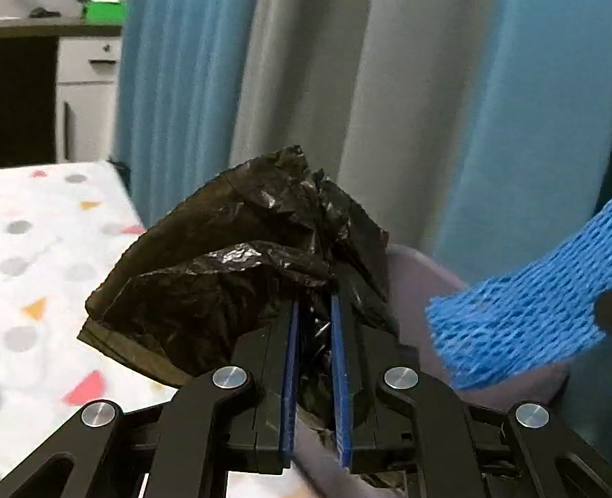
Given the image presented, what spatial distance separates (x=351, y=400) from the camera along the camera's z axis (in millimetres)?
78

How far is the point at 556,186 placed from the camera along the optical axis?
0.981 ft

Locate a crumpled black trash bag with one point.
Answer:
[238,280]

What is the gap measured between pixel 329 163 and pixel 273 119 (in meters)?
0.078

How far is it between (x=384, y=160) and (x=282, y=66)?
0.145 m

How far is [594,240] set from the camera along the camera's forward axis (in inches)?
7.53

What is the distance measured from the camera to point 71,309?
31.3 cm

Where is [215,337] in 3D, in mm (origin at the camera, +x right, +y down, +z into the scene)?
(-25, 25, 117)

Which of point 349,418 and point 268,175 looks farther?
point 268,175

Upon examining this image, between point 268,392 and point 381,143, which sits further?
point 381,143

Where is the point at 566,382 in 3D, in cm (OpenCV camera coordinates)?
(21.7, 12.0, 29.8)

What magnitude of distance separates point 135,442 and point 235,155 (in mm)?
488

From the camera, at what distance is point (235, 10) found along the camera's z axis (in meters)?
0.465

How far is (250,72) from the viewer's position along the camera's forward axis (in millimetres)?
465

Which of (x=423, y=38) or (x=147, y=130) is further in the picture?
(x=147, y=130)

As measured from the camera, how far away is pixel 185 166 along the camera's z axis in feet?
2.159

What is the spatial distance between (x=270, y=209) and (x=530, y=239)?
291 mm

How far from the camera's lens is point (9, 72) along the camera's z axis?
3.447 ft
